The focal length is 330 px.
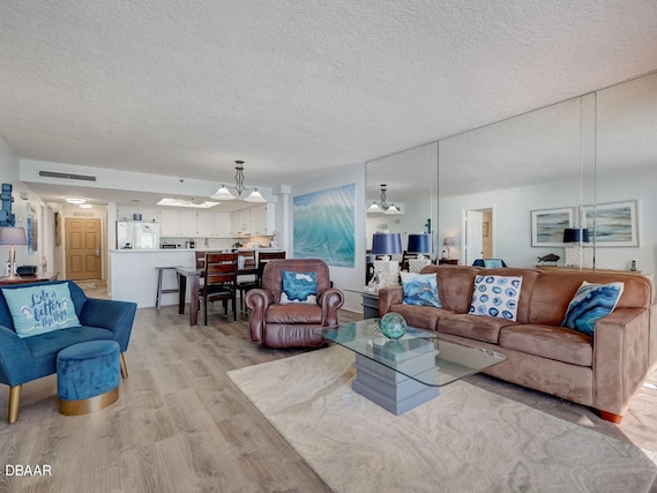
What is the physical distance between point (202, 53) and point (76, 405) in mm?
2524

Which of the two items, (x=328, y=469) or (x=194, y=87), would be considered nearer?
(x=328, y=469)

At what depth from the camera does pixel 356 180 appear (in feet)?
18.4

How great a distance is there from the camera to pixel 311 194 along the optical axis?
6.65 m

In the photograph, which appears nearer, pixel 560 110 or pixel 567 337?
pixel 567 337

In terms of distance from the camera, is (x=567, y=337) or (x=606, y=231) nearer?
(x=567, y=337)

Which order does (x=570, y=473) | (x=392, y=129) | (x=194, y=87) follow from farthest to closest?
1. (x=392, y=129)
2. (x=194, y=87)
3. (x=570, y=473)

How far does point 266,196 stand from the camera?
7.60 m

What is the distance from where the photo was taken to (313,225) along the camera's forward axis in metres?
6.54

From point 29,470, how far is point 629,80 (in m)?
4.77

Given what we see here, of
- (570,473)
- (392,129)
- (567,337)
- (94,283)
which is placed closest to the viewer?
(570,473)

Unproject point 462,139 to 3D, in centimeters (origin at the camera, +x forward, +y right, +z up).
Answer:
(396, 160, 128)

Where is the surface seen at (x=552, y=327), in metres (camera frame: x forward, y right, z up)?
(2.67, 1.80, -0.65)

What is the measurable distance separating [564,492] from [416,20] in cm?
255

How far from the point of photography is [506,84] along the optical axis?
272cm

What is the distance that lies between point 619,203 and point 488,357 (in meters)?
2.03

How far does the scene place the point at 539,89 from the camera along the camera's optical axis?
2.80 metres

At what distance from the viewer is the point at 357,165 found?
551 cm

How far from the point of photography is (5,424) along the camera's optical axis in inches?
82.7

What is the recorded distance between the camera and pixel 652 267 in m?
2.81

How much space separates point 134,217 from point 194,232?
1447 mm

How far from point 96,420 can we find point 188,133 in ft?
9.95

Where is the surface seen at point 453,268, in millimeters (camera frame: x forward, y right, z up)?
(3732, 1404, -247)
